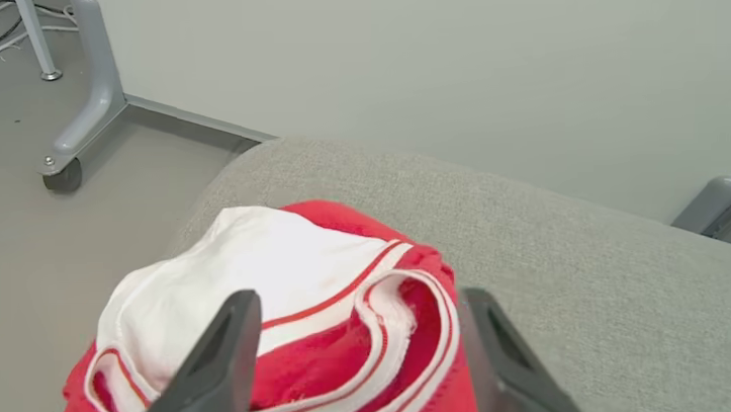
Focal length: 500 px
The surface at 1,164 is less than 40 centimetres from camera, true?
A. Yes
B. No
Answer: B. No
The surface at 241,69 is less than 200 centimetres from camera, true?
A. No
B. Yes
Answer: B. Yes
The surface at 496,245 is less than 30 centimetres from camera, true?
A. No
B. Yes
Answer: A. No
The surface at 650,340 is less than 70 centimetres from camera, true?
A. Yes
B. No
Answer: A. Yes
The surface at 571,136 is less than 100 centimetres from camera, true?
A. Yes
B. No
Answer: A. Yes
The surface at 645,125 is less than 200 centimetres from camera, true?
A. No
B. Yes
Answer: B. Yes
